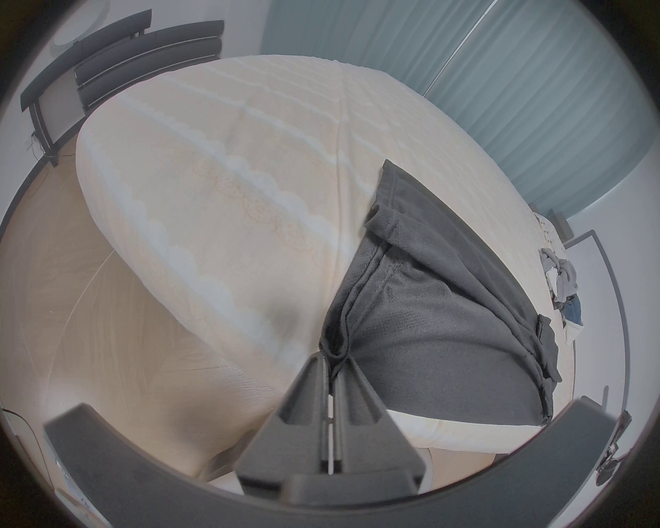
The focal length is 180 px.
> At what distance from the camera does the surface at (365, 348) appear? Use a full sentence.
Looking through the camera, the surface at (365, 348) is about 10.0 cm away.
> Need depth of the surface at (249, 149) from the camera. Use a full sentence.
From the lens, the surface at (249, 149) is about 12.5 cm away.
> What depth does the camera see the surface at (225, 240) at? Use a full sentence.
The distance from the camera to the surface at (225, 240) is 9.5 cm.
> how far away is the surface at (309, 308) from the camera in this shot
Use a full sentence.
The surface at (309, 308) lies at roughly 9.8 cm from the camera.
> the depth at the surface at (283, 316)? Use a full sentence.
The image puts the surface at (283, 316) at a depth of 9.4 cm.
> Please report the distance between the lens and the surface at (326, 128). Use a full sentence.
The image puts the surface at (326, 128) at a depth of 17.4 cm.
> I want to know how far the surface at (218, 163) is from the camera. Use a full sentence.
The camera is separated from the surface at (218, 163) by 11.1 cm.
